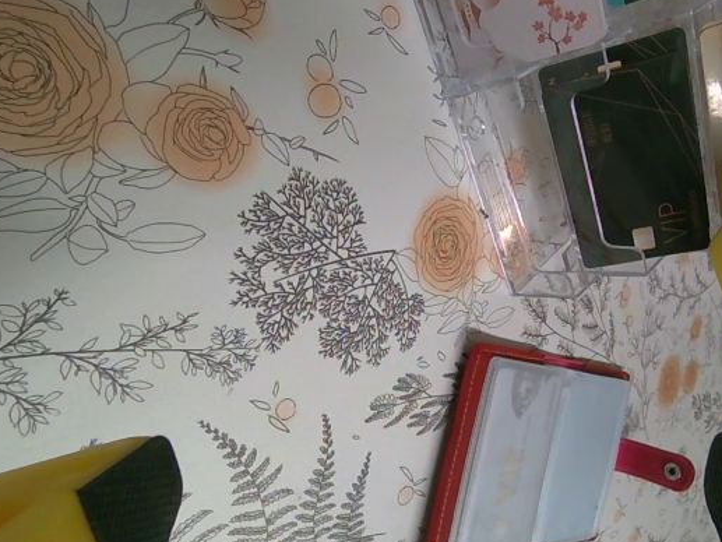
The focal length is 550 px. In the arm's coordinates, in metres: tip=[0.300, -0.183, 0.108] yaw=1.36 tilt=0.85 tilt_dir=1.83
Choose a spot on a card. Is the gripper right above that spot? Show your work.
Card: at (619, 109)
Where the gripper would land: (213, 356)
Gap right in the image ~ 0.142 m
Gap up in the image ~ 0.079 m
Image right, in the arm's axes = (cos(yaw), sin(yaw)) = (cos(1.36), sin(1.36)) = (0.209, 0.978)
Image up, in the arm's axes = (-sin(yaw), cos(yaw)) = (-0.978, 0.209)
Move = gap right * image right + gap up * image up = 0.142 * (0.209, 0.978) + 0.079 * (-0.978, 0.209) = (-0.048, 0.155) m
Target = tip + move = (0.300, -0.183) + (-0.048, 0.155) = (0.252, -0.028) m
Distance to move = sqrt((-0.048)**2 + 0.155**2) = 0.162 m
Lined up (within 0.02 m)? 0.162 >= 0.02, so no
